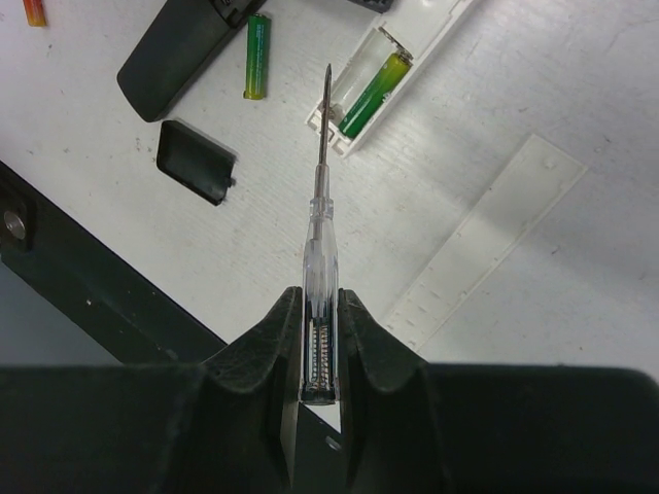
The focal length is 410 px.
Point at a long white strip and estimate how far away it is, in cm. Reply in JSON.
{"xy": [484, 242], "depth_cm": 21.4}
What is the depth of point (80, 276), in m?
0.399
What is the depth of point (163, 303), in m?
0.361
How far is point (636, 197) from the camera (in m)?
0.178
